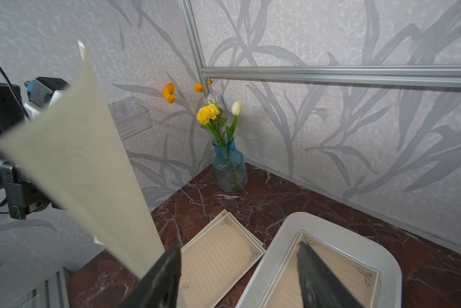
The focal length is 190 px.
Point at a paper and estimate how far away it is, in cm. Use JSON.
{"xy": [224, 250], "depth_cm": 55.1}
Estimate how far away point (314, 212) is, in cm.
59.4
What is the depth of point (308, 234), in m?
0.529
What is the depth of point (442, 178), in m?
0.430
